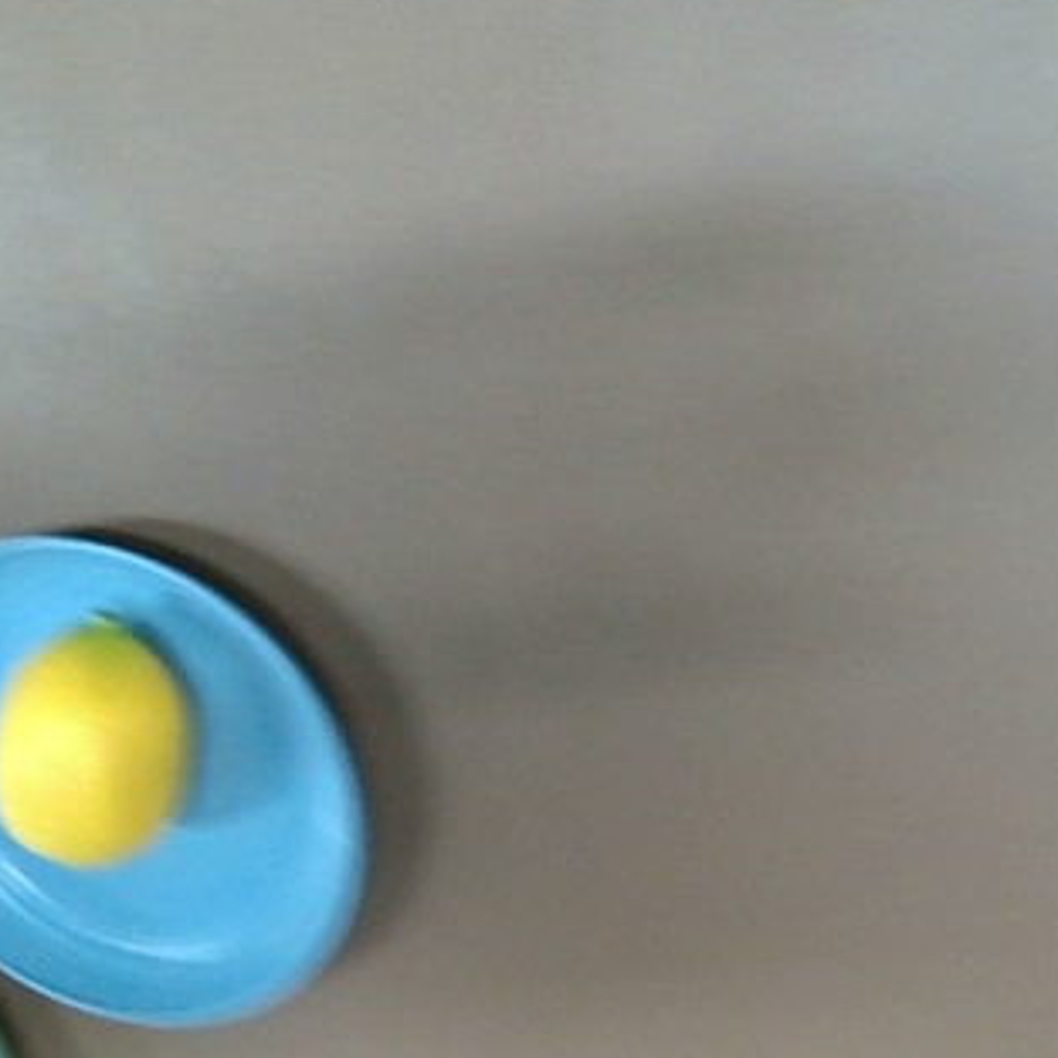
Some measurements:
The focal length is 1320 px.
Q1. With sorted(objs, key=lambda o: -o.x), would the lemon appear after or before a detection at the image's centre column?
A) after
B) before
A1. A)

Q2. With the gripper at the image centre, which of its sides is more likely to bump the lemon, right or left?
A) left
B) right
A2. A)

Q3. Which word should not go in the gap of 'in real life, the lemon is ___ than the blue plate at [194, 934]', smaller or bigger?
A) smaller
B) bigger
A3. B)

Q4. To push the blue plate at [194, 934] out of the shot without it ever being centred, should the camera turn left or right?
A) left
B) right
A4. B)

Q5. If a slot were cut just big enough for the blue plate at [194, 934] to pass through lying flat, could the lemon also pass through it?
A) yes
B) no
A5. A)

